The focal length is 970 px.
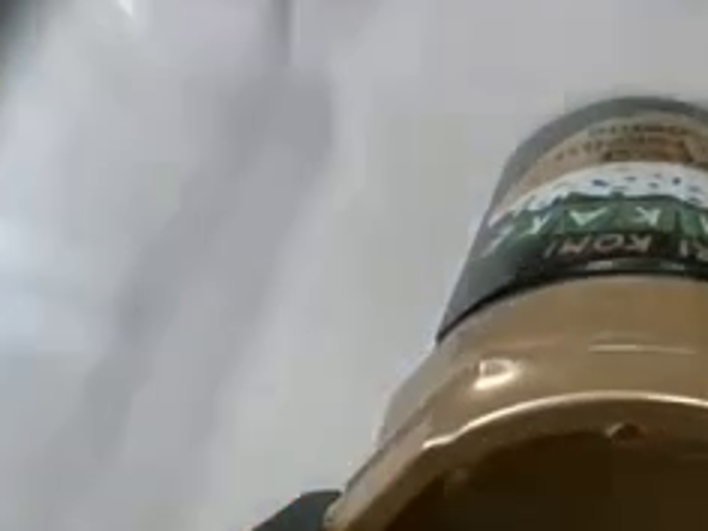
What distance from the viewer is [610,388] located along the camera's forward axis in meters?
0.077

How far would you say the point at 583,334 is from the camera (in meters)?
0.085

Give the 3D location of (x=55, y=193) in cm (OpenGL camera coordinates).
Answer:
(-11.8, 2.8, -42.4)

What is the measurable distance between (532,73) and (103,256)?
186 mm

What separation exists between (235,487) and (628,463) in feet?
0.922

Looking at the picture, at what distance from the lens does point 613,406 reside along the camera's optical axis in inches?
3.00

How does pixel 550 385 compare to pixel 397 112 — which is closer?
pixel 550 385

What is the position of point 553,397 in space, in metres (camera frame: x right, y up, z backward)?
(0.016, -0.011, -0.078)

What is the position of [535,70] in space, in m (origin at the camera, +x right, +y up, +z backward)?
(0.075, 0.080, -0.403)

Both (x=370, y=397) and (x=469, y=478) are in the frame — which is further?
(x=370, y=397)

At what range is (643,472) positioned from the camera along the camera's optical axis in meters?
0.078

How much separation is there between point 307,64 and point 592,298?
1.154 feet

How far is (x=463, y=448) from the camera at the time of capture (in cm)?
8.0

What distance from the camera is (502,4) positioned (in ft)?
1.387

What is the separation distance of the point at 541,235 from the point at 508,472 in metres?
0.034

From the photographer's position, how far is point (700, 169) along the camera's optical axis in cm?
11.6

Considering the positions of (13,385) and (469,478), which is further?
(13,385)

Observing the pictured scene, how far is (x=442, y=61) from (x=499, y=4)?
0.037 m

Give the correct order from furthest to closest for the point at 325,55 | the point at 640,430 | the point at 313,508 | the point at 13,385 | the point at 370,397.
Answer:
the point at 325,55
the point at 13,385
the point at 370,397
the point at 313,508
the point at 640,430

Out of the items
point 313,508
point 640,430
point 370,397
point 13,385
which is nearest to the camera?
point 640,430

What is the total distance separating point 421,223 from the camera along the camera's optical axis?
380mm

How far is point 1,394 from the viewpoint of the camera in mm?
384

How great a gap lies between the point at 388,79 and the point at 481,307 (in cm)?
32.6
